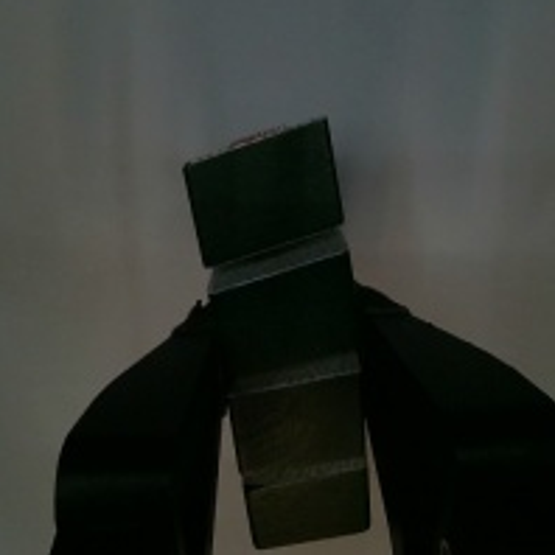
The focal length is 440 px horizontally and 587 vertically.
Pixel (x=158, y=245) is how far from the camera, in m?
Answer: 0.177 meters
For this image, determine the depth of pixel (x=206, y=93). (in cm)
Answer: 16.4 centimeters
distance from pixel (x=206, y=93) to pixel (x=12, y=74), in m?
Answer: 0.077 meters
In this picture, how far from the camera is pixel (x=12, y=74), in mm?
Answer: 165 millimeters
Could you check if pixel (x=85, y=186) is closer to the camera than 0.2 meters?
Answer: yes
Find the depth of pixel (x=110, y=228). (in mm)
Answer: 177 millimeters
